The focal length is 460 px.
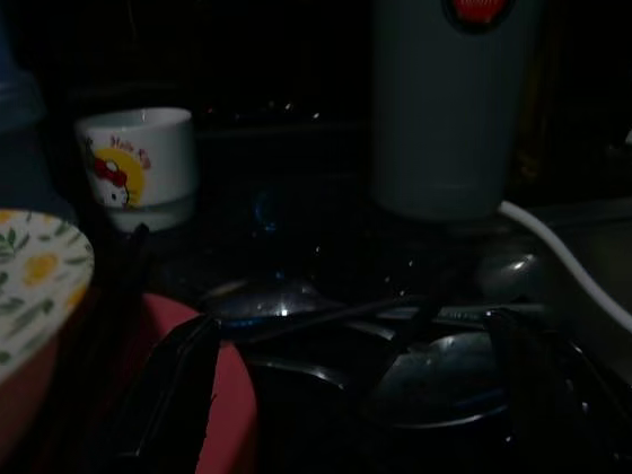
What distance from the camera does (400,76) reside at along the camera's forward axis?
0.325 m

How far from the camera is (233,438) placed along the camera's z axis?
15.7 centimetres

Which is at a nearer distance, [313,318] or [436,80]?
[313,318]

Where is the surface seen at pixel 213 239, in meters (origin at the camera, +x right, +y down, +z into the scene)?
(-0.075, 0.002, 0.339)

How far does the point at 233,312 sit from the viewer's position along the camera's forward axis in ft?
0.794

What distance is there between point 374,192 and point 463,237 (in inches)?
3.24

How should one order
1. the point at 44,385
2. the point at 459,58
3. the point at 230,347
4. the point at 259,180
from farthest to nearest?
the point at 259,180 > the point at 459,58 > the point at 230,347 > the point at 44,385

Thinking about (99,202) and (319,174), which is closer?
(99,202)

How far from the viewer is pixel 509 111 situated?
1.083 feet

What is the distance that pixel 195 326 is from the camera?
97 mm

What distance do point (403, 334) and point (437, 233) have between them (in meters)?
0.156

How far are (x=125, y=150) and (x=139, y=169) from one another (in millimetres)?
16

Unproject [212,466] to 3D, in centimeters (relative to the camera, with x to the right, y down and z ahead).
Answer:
(-3.3, 7.4, 14.7)

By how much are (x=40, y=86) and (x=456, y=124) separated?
28.3 cm

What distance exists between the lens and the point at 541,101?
404mm

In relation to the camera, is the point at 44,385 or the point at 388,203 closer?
the point at 44,385

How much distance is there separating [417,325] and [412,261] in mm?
91

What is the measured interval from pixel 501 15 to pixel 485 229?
0.175m

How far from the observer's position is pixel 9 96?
262 millimetres

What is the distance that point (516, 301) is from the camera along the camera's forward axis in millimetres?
252

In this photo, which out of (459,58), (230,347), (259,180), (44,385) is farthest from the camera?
(259,180)

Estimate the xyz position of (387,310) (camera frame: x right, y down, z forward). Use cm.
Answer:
(3.7, 3.8, 23.7)

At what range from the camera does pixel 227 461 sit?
14.9 centimetres
